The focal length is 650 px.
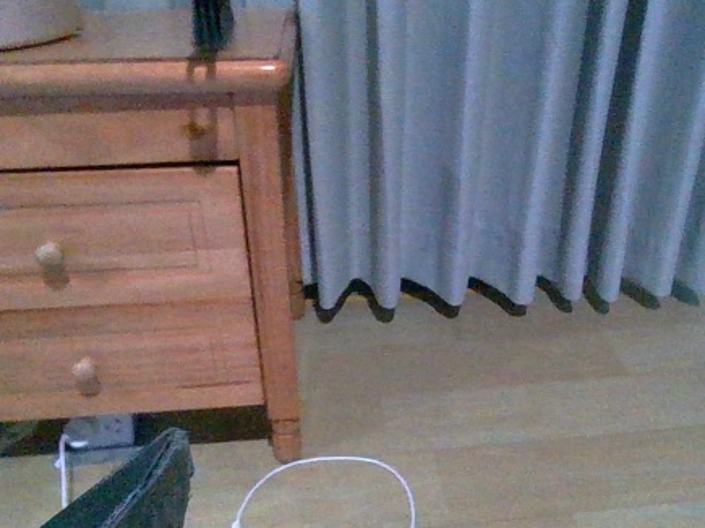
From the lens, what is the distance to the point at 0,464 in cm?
86.8

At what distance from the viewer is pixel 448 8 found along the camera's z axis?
0.894m

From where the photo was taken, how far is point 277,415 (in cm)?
79.2

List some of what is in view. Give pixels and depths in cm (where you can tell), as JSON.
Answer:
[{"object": "white cable", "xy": [412, 522]}, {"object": "nightstand", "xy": [86, 237], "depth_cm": 68.0}]

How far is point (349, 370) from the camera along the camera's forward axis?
1067mm

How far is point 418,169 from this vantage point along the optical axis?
37.40 inches

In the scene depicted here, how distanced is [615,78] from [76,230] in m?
0.727

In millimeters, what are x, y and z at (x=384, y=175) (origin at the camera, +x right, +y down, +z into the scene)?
(48, -125, 932)

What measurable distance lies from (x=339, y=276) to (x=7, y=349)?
0.456m

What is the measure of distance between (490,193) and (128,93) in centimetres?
55.2

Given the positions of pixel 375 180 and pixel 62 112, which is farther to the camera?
pixel 375 180

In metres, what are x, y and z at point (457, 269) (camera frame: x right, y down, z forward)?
(0.163, 0.009, 0.989)

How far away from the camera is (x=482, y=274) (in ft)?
3.381

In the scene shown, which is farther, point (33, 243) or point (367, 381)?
point (367, 381)

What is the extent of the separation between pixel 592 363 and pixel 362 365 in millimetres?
388

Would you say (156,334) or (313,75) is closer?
(156,334)

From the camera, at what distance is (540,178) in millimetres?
937

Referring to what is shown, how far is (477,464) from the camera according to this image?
0.877m
